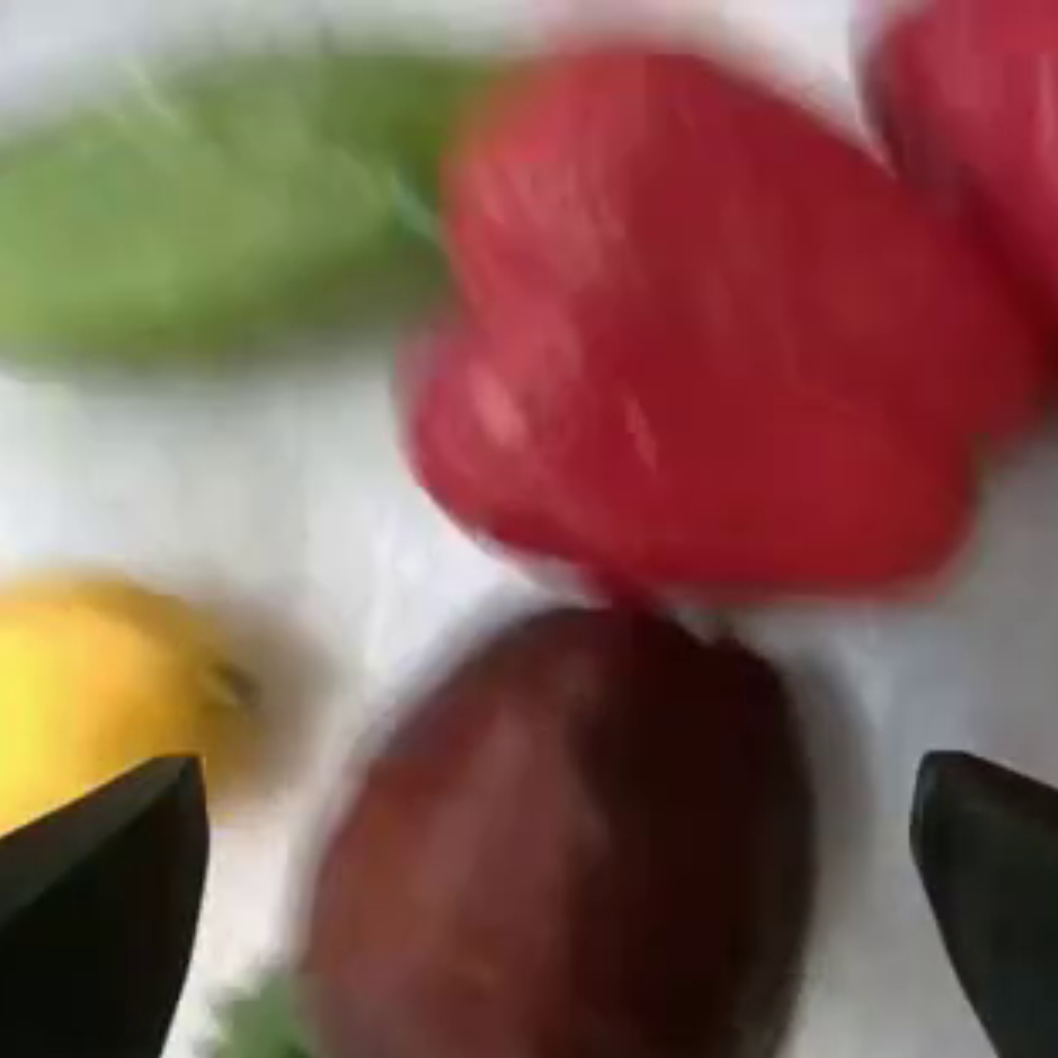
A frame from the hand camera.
Which sits in front relative to the camera, the red fruit at [731, 376] or the lemon at [55, 681]?
A) the red fruit
B) the lemon
A)
Could you tell me whether the red fruit at [731, 376] would fit into a gap 100mm wide?
A) No
B) Yes
B)
